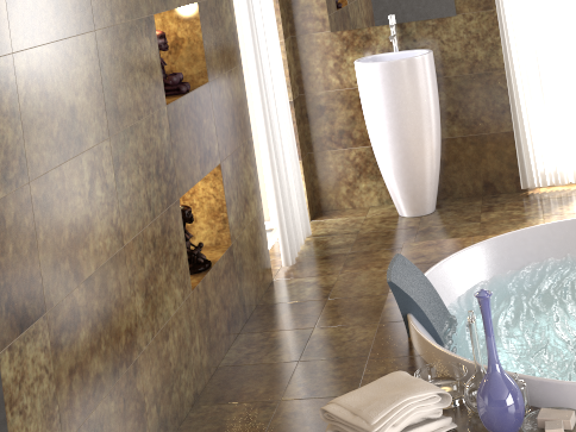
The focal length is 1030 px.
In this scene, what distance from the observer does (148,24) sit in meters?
3.91

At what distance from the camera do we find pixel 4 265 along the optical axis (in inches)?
111

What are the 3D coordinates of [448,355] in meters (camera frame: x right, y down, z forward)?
(0.53, 0.43, 3.70)

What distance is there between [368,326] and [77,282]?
1.71 m

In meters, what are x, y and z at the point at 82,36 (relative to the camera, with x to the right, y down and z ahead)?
(-0.67, -0.56, 3.33)

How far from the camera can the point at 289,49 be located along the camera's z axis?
623cm

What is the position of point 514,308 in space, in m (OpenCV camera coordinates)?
(0.89, 0.34, 4.33)

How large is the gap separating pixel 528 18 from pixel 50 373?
3866 mm

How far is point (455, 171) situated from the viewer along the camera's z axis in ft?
20.7

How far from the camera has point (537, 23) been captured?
594 centimetres

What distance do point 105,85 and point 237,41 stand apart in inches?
67.4

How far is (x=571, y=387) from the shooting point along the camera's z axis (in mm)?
3347

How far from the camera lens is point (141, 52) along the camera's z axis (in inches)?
151

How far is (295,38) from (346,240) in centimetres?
127

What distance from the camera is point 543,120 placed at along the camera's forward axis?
6081 millimetres

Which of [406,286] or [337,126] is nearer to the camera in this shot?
[406,286]

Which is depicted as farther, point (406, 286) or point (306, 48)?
point (306, 48)

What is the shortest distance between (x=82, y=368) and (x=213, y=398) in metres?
1.02

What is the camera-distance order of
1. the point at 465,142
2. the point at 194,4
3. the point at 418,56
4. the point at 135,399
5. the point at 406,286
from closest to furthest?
the point at 135,399 < the point at 406,286 < the point at 194,4 < the point at 418,56 < the point at 465,142

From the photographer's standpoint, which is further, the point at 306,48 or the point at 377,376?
the point at 306,48

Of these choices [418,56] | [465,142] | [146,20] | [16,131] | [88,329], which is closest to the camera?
[16,131]

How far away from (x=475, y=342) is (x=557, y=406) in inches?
11.6

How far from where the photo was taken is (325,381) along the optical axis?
419cm
